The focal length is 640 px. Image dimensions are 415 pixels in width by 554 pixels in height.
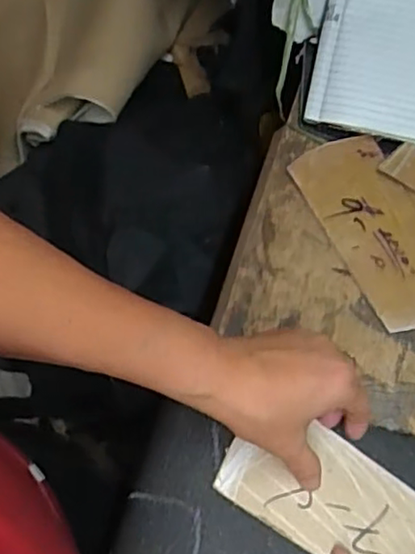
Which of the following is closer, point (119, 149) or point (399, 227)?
point (399, 227)

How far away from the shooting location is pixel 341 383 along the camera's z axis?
1.153 ft

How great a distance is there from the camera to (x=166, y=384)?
33.5 cm

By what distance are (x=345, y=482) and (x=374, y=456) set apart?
2.6 cm

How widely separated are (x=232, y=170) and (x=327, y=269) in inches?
9.42

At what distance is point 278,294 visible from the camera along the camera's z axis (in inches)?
18.03

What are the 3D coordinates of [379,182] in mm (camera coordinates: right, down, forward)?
(132, -73, 482)

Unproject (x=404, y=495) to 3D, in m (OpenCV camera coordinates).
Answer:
(0.126, 0.139, 0.393)

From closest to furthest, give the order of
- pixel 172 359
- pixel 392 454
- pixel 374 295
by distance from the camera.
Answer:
1. pixel 172 359
2. pixel 392 454
3. pixel 374 295

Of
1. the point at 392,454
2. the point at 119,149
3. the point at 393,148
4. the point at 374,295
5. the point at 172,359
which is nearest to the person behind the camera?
the point at 172,359

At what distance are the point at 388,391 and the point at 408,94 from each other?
0.227 m

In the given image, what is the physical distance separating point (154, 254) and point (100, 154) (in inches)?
5.46

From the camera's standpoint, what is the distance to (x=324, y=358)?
35.6 cm

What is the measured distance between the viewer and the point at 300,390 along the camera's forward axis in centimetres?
34.3

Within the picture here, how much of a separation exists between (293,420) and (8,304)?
16.1 centimetres

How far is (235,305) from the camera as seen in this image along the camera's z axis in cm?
45.2

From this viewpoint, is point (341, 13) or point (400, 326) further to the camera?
point (341, 13)

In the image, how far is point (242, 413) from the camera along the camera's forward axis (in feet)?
1.110

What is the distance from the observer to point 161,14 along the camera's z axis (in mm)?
765

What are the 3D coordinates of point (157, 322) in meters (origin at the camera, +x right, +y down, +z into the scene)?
(-0.026, 0.025, 0.340)

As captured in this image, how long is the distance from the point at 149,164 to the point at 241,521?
416 millimetres

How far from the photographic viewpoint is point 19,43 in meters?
0.854

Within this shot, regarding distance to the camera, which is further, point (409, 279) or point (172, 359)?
point (409, 279)
